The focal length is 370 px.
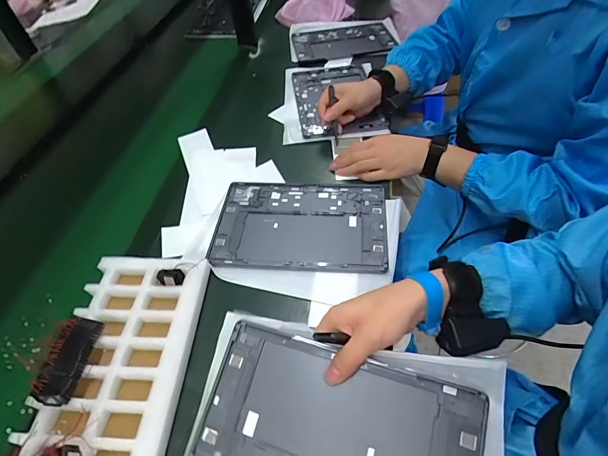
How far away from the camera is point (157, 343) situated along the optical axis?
43.1 cm

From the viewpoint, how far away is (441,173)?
1.971ft

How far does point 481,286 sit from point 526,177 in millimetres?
236

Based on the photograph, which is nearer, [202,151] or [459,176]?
[459,176]

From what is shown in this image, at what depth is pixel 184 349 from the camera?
1.410 ft

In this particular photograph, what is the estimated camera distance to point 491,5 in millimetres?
573

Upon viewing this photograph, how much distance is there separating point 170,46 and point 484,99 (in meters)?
1.29

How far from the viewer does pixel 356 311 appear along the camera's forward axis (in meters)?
0.38

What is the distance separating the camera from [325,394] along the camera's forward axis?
0.36m

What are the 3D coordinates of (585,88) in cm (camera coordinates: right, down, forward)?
(34.6, -17.1, 45.2)

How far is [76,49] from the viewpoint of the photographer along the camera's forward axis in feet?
4.48

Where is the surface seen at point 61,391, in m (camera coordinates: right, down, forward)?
(-0.248, 0.167, 0.377)

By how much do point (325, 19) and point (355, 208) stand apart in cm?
69.9

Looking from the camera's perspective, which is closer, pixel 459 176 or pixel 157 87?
pixel 459 176

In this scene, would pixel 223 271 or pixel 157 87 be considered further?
pixel 157 87

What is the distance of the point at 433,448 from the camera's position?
328 millimetres

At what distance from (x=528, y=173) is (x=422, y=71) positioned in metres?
0.31

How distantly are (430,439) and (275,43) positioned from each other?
91.5cm

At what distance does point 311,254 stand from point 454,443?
10.75 inches

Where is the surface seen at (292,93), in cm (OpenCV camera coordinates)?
(-2.5, -28.9, 79.0)

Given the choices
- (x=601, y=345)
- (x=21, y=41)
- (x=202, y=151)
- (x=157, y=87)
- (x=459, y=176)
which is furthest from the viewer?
(x=157, y=87)

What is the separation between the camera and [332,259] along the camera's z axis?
1.668 feet

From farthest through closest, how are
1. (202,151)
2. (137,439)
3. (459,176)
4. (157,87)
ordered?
(157,87)
(202,151)
(459,176)
(137,439)
